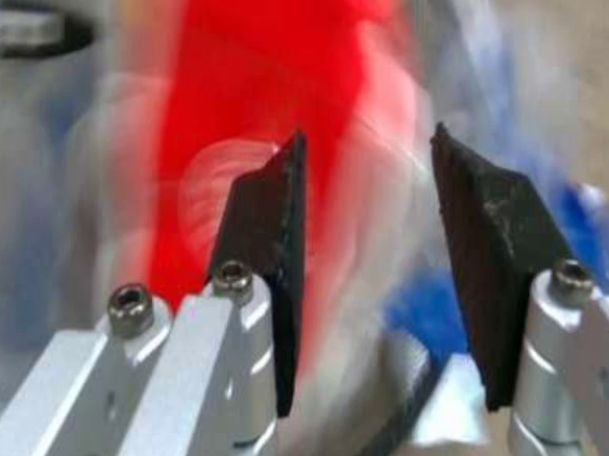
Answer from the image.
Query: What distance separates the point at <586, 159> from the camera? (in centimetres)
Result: 58.4 centimetres.
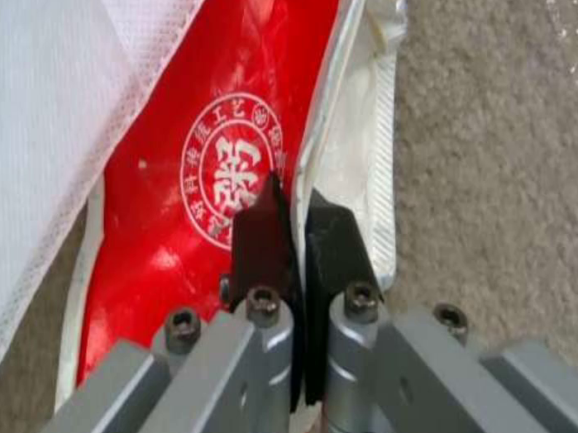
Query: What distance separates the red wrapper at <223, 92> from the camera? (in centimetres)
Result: 14.0 centimetres.
